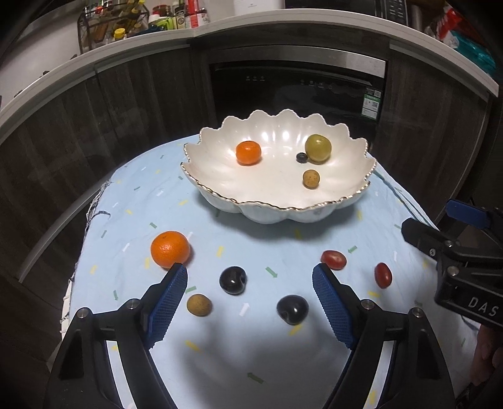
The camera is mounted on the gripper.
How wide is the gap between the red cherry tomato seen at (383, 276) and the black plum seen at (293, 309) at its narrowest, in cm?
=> 8.9 centimetres
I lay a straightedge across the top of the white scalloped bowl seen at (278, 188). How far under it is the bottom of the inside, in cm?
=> 6.2 centimetres
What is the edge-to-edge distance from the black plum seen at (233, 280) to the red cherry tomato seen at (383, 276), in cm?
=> 14.4 centimetres
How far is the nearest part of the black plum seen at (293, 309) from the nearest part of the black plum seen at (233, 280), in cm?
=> 3.7 centimetres
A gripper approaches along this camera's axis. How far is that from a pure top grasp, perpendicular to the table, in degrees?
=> 46°
